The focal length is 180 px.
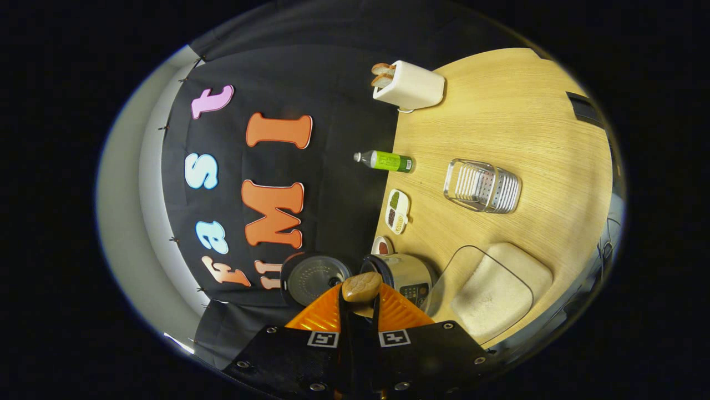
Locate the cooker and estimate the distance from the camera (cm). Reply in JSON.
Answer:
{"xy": [410, 275], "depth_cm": 35.6}

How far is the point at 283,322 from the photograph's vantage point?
90.9 cm

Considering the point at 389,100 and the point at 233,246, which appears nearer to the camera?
the point at 389,100

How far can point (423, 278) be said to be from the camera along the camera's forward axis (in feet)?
1.154

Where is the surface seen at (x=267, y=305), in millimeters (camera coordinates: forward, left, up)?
(1020, 689, -877)

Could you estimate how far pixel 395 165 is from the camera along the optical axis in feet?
1.871

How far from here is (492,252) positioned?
0.238 meters

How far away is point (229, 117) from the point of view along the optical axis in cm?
58.7

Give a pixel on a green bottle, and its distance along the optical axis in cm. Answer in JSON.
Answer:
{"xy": [385, 161], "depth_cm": 55.7}

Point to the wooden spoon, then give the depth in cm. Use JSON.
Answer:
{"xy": [361, 286], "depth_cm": 11.4}

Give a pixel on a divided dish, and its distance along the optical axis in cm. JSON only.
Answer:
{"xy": [396, 210], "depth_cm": 68.7}

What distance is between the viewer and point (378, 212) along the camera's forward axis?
2.975ft

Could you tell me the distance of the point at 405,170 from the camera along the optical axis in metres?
0.591

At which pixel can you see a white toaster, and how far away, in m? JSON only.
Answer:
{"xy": [410, 86], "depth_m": 0.348}

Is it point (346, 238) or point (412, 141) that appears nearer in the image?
point (412, 141)

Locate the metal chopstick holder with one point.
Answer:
(482, 186)

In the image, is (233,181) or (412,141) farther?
(233,181)

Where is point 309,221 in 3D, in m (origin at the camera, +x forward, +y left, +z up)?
(0.853, 0.234, -0.097)

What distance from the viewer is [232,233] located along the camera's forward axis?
78.8 centimetres

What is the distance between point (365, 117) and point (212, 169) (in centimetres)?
80.5

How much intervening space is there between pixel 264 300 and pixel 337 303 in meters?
1.351

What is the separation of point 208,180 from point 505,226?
1134 mm

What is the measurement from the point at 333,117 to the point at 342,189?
0.382m
